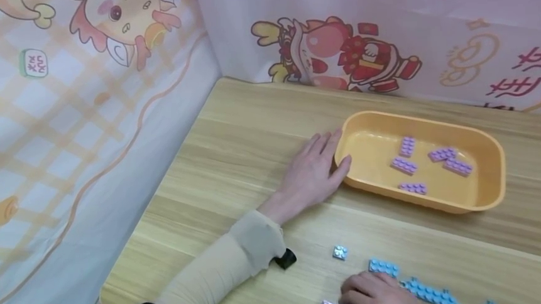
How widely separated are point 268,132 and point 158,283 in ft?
1.243

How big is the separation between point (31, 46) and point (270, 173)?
451mm

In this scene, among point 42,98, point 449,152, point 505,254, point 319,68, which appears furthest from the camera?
point 319,68

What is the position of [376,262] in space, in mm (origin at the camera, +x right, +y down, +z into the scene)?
(163, 192, 516)

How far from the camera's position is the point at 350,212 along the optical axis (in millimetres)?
561

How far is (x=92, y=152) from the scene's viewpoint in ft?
1.629

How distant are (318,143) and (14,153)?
47.4 cm

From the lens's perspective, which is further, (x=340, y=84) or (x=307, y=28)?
(x=340, y=84)

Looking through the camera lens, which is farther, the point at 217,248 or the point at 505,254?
the point at 505,254

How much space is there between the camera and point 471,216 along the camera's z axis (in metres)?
0.545

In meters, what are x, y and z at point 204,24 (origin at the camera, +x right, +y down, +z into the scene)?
(-0.145, -0.312, 0.635)

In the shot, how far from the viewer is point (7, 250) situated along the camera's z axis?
16.44 inches

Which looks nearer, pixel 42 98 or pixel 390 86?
pixel 42 98

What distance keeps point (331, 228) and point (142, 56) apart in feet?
1.557

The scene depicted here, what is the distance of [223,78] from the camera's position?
78.5 cm

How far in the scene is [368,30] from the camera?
0.573 meters

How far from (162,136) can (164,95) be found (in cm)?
11.1

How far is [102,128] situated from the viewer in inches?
19.55

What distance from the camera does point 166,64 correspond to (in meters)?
0.580

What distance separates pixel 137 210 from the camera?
0.688m

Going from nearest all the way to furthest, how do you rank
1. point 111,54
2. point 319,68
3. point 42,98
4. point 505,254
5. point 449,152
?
point 42,98
point 111,54
point 505,254
point 449,152
point 319,68

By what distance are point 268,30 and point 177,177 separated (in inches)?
15.73

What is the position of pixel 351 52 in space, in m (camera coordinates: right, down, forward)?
(0.165, -0.226, 0.629)
